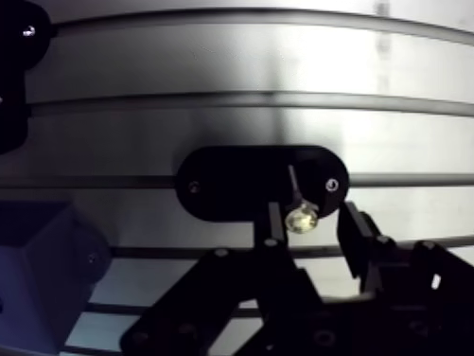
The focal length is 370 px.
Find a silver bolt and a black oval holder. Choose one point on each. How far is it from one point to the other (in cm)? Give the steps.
Silver bolt: pixel (332, 183), depth ≈ 21.5 cm
Black oval holder: pixel (233, 177), depth ≈ 21.2 cm
Difference in the image plane ≈ 5.9 cm
Depth difference = 21.5 - 21.2 = 0.3 cm
Distance = √(difference in the image plane² + depth difference²) = √(5.9² + 0.3²) = 5.9 cm
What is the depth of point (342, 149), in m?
0.22
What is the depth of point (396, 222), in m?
0.23
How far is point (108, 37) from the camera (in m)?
0.19
